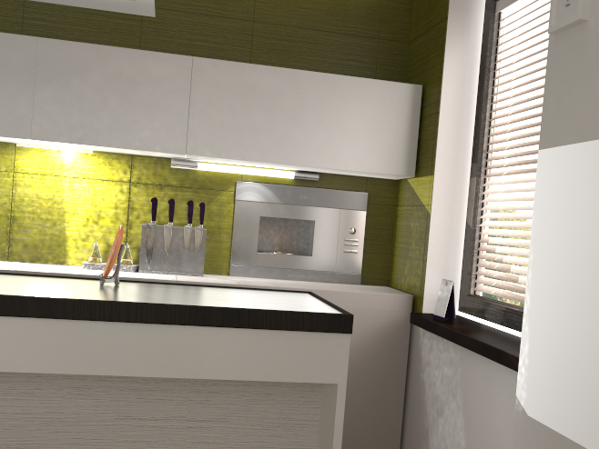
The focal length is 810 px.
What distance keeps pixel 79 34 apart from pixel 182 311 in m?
2.16

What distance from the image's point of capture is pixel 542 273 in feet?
7.29

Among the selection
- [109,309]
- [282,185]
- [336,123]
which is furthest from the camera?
[282,185]

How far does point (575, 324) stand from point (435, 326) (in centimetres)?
123

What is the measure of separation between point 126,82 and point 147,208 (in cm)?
64

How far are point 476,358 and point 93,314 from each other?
1454 mm

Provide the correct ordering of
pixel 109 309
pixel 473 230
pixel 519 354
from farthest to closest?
pixel 473 230, pixel 519 354, pixel 109 309

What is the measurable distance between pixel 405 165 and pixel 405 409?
1.14 meters

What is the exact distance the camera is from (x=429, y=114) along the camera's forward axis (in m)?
3.70

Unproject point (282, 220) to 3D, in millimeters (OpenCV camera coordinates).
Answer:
(-82, -19, 4007)

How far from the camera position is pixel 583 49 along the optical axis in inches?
83.0

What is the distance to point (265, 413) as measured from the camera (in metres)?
2.40

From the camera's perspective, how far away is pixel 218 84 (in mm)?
3628

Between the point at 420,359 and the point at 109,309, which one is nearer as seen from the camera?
the point at 109,309

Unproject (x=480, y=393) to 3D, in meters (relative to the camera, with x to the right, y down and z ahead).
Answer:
(0.65, 0.61, 2.85)

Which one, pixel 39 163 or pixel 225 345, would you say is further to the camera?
pixel 39 163

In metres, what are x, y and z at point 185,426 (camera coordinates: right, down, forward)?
(-0.33, 0.59, 2.36)

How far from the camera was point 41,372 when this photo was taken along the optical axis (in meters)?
2.09

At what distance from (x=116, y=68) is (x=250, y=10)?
783mm

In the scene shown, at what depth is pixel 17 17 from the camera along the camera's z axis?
381cm

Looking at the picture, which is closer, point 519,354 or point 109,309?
point 109,309

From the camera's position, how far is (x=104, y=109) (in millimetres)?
3550

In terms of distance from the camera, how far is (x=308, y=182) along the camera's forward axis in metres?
4.04
